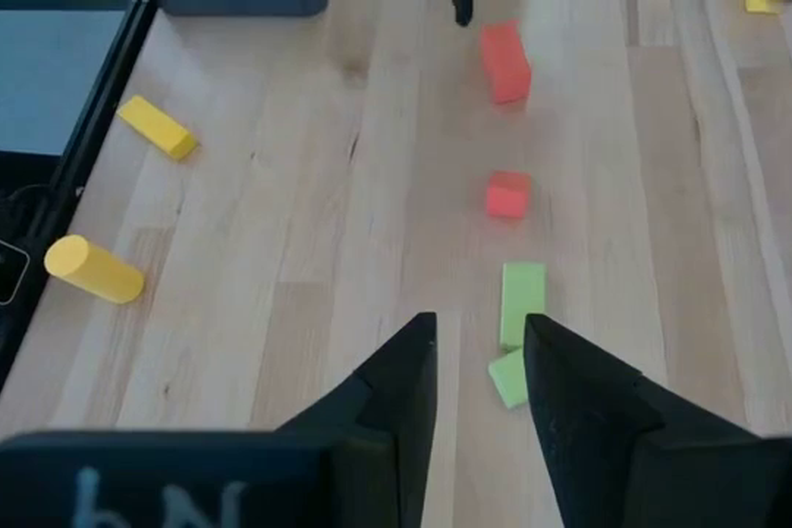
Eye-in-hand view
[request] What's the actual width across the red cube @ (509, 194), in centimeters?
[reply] Maybe 3.2 centimeters.
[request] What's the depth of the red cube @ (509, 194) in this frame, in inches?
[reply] Its depth is about 14.1 inches.
